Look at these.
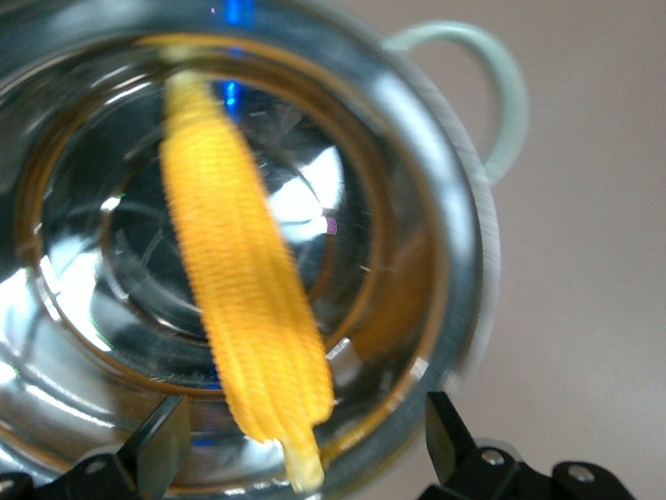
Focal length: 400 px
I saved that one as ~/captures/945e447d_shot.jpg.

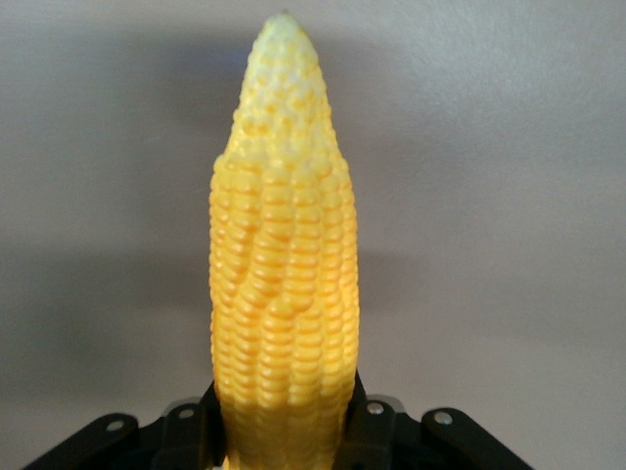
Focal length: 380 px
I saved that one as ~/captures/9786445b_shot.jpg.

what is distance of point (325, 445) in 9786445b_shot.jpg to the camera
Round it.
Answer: 0.12m
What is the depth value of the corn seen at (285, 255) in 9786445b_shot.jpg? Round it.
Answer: 0.10m
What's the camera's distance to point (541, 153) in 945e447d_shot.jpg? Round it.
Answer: 0.30m
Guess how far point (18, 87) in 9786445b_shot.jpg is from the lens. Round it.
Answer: 0.16m
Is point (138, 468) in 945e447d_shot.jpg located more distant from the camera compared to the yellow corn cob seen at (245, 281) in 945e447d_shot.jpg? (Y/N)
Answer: N
